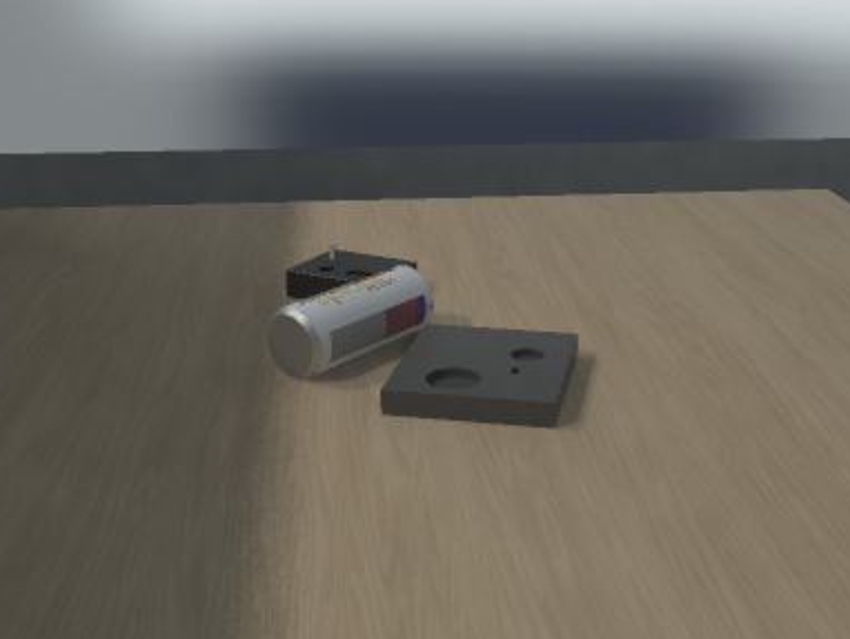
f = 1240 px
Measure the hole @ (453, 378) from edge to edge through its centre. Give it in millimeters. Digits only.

38

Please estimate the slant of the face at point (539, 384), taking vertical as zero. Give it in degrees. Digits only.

90

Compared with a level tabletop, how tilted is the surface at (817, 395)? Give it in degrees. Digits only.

0

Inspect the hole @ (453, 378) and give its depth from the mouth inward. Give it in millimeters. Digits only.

7

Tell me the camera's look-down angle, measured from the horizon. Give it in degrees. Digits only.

20

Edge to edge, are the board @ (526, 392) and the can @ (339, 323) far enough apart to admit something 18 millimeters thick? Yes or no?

No

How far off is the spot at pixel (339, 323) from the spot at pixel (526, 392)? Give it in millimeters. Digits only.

153

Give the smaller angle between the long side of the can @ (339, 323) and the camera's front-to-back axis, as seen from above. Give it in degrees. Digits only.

39

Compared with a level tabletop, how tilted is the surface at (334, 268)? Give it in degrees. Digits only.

3

